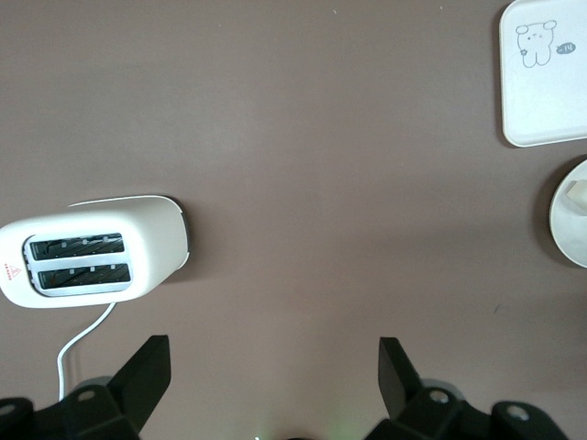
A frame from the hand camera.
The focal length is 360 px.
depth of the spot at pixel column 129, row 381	116 mm.
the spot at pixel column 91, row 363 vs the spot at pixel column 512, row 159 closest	The spot at pixel column 512, row 159.
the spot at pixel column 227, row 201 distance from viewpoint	611 mm.
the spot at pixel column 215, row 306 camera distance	648 mm.
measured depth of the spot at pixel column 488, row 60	558 mm.
